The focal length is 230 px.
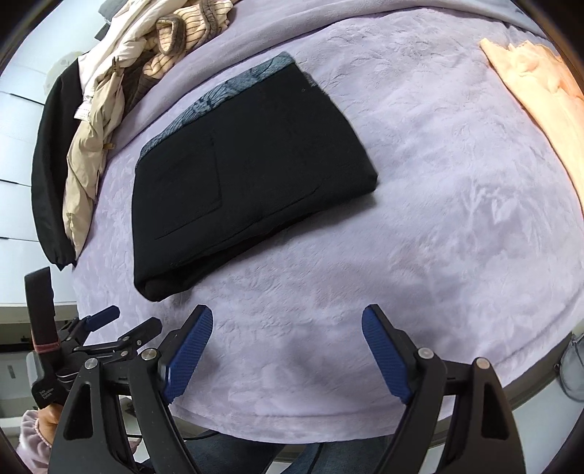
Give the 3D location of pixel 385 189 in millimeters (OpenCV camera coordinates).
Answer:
(87, -53, 190)

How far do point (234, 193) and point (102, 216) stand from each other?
400mm

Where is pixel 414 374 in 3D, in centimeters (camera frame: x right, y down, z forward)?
(4.4, 4.6, 6.2)

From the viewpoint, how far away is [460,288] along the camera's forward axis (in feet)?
0.520

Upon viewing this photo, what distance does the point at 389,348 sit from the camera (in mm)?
80

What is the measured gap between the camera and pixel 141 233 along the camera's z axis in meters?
0.214

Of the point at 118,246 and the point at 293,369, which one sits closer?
the point at 293,369

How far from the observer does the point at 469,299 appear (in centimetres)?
15.4

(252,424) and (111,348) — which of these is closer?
(111,348)

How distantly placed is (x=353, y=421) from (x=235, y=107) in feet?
1.132

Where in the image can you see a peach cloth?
(540, 84)

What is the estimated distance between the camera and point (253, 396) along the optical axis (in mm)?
206

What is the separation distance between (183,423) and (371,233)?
0.361 metres

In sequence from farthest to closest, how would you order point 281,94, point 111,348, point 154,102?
point 154,102, point 281,94, point 111,348

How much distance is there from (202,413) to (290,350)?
0.541 feet

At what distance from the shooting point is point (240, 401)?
20.9 centimetres

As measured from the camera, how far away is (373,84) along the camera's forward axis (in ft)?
0.654

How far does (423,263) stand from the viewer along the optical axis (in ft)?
0.568
